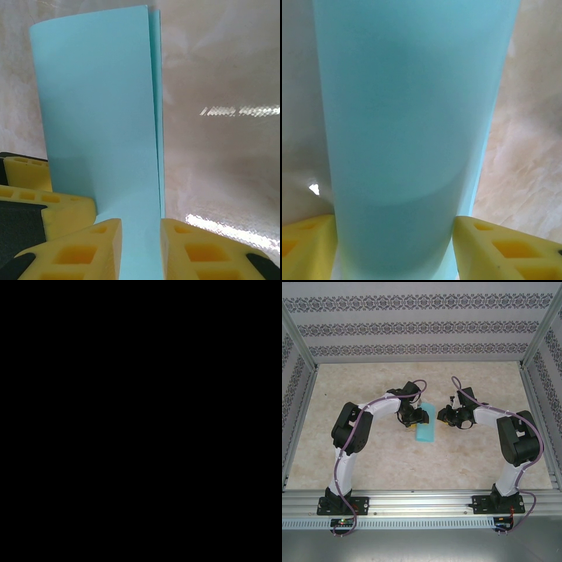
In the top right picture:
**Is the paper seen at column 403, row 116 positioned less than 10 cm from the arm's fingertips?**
yes

